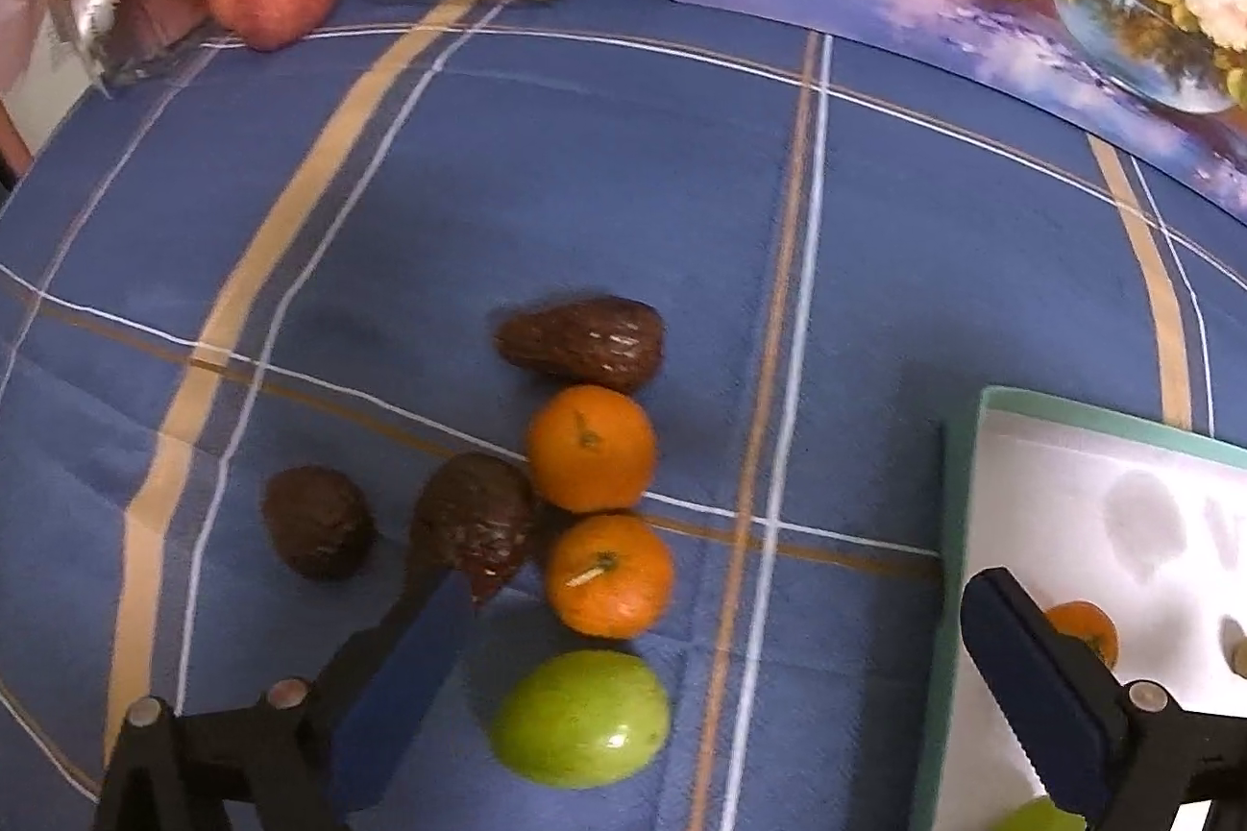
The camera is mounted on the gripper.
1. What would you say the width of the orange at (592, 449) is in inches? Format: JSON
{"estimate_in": 1.5}
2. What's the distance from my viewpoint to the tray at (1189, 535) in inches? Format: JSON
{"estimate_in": 8.1}
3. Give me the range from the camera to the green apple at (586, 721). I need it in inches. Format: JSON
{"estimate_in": 5.1}
